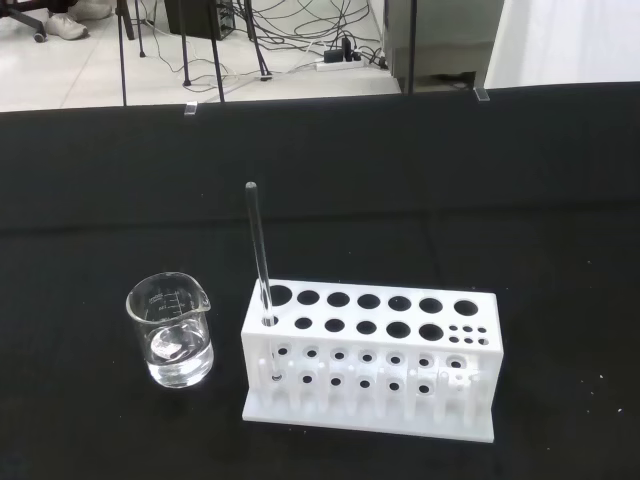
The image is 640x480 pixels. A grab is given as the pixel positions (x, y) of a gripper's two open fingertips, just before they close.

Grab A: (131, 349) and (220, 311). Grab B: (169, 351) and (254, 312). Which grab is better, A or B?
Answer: A

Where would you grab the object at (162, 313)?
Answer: [[123, 331], [218, 303]]

